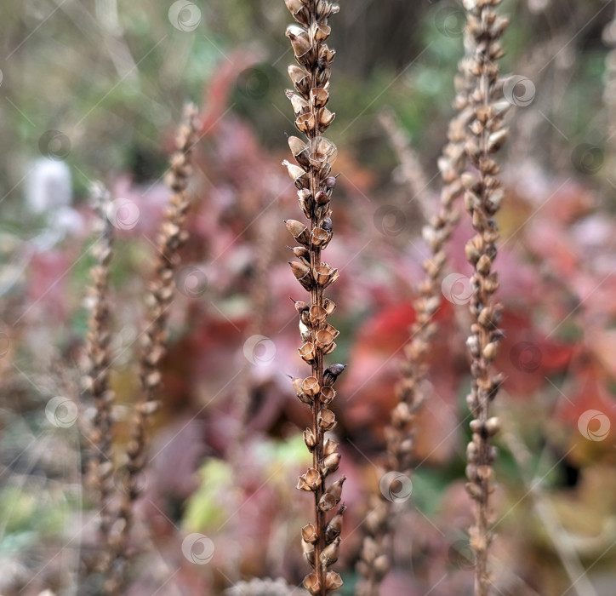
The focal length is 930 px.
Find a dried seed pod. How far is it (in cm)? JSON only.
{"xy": [335, 524], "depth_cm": 17.1}
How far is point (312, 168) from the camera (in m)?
0.163
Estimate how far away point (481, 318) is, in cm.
19.0
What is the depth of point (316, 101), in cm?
16.3
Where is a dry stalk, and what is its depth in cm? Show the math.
Location: (153, 340)
Opposite edges: (112, 592), (191, 108)
Span in the image = sqrt((191 - 112)**2 + (592 - 108)**2) = 490 px
Physical span ~ 11.6 cm
Distance = focal length * physical span / span in the image = 930 * 11.6 / 490 = 22.0 cm
